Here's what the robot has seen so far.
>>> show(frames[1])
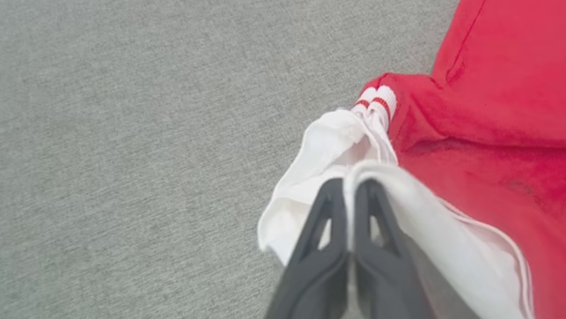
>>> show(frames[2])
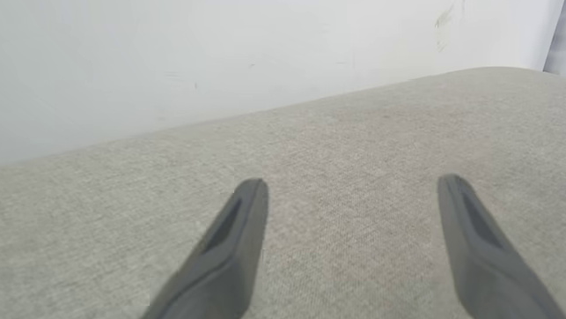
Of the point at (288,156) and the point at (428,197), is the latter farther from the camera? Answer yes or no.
no

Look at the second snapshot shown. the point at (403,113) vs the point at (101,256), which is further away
the point at (403,113)

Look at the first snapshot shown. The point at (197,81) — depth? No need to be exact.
about 11 in

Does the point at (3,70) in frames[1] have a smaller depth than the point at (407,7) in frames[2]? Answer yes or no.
yes

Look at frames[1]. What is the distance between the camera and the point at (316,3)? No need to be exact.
about 12 in

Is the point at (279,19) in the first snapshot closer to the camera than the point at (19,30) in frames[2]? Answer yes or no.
yes

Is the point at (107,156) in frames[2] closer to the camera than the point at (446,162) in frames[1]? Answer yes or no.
no

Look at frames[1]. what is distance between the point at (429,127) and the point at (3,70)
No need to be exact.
about 10 in

